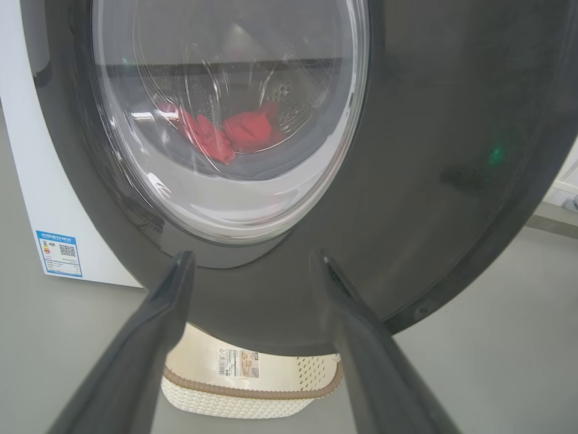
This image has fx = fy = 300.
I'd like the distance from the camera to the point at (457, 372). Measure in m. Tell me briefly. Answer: In this image, the depth of the point at (457, 372) is roughly 0.711 metres.
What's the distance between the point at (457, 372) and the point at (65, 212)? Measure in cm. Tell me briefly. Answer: Taking depth into account, the point at (457, 372) and the point at (65, 212) are 89.9 centimetres apart.
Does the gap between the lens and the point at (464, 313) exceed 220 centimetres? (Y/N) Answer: N
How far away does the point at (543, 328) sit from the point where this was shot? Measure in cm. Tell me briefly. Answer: In this image, the depth of the point at (543, 328) is roughly 97.3 centimetres.
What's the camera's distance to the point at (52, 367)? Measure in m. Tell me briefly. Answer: The range from the camera to the point at (52, 367) is 0.424 metres.
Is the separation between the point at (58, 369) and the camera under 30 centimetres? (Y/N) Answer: N
